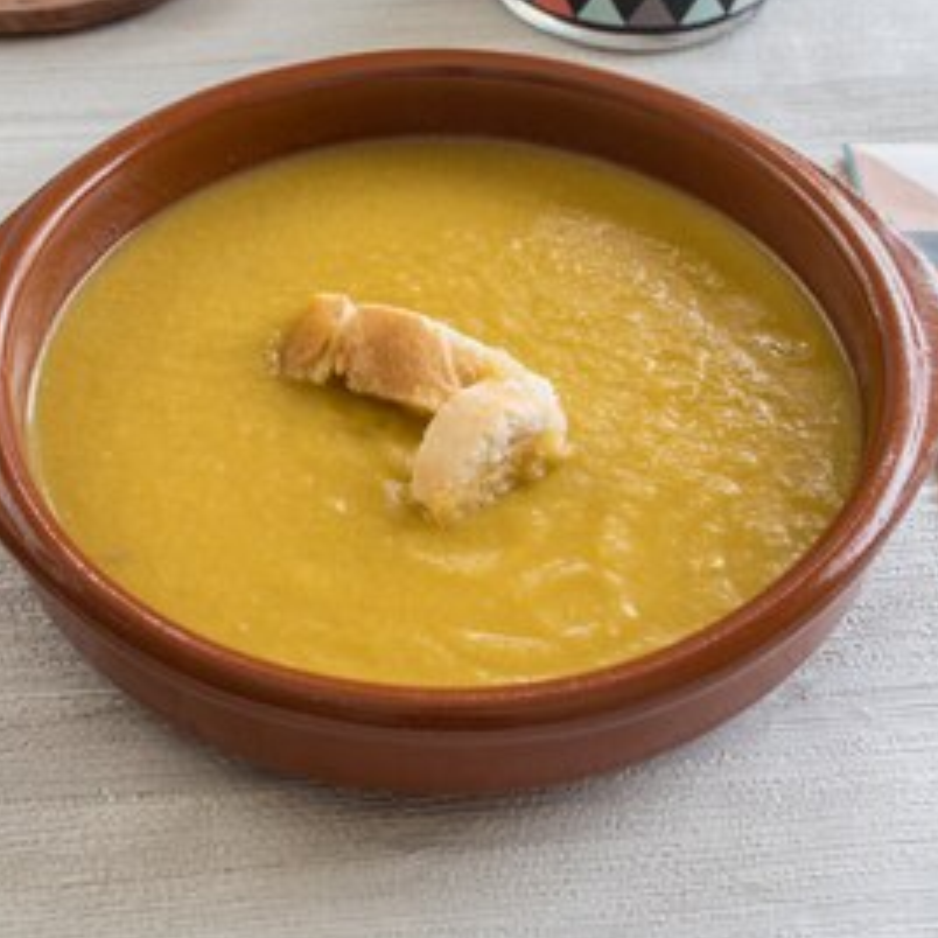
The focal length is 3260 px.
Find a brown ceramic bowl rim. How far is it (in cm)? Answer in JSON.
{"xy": [362, 694], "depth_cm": 49.4}
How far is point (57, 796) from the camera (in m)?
0.53
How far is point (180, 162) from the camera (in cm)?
60.6
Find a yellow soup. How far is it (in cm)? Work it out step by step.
Location: (334, 463)
Opposite edges: (33, 414), (859, 414)
Span in pixels = 859 − 33 = 826 px
Actual span ≈ 14.2 cm
Distance from the camera = focal length × actual span ÷ span in pixels = 3260 × 14.2 ÷ 826 = 56.0 cm
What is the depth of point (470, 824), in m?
0.53
